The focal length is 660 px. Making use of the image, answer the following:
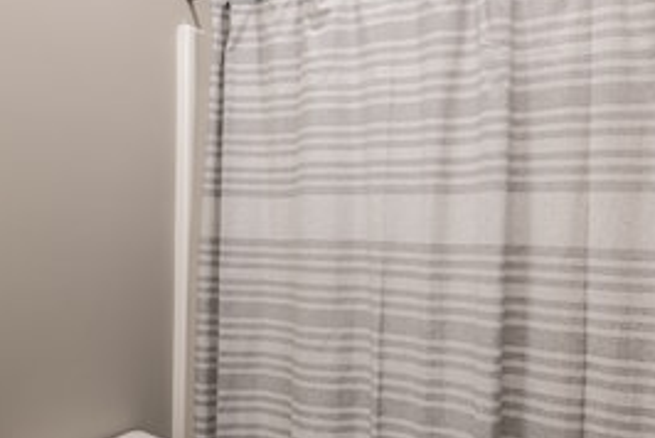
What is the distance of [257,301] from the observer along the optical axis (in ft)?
5.66

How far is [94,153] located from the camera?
59.0 inches

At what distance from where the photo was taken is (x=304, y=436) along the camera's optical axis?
165 centimetres

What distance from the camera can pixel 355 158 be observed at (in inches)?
63.5

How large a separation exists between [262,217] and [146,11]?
62 cm

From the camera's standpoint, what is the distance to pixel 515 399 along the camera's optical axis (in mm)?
1450

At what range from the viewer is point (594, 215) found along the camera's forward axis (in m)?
1.37

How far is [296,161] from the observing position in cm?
169

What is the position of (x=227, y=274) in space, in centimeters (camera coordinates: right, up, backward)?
(-28, -15, -175)

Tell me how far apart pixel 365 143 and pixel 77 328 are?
2.64ft

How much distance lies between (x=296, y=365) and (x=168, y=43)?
91 cm

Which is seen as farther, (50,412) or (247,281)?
(247,281)

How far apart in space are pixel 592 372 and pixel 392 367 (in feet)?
1.32

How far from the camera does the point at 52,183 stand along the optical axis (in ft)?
4.54

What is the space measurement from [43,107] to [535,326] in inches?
44.4

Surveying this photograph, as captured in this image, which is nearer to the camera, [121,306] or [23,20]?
[23,20]

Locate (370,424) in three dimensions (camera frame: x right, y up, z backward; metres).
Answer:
(0.08, -0.48, -1.59)

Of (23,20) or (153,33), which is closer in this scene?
(23,20)

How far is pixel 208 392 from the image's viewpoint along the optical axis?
1779 millimetres

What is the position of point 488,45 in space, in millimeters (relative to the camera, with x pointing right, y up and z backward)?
(312, 358, -1438)

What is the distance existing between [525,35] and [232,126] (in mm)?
736
